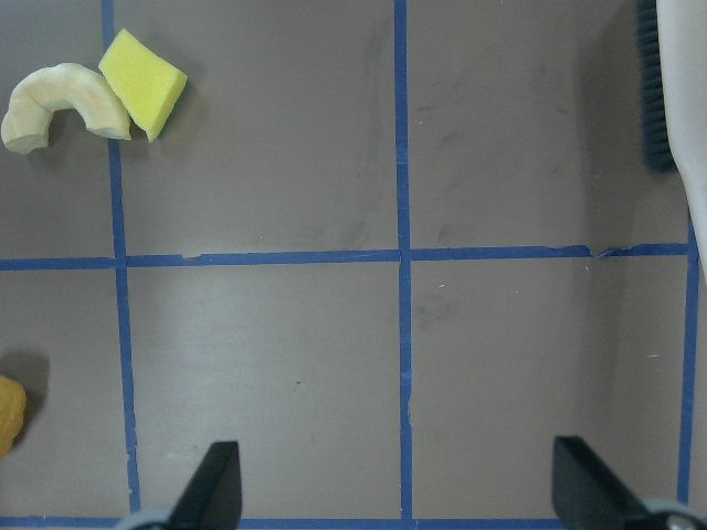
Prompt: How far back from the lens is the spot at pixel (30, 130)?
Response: Around 410 millimetres.

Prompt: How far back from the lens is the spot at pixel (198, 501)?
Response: Around 112 millimetres.

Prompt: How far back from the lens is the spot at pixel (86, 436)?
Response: Around 458 millimetres.

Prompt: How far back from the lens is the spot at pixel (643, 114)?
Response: Around 409 millimetres.

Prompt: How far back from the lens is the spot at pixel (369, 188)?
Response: Around 426 millimetres.

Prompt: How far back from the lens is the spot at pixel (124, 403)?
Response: Around 454 millimetres.

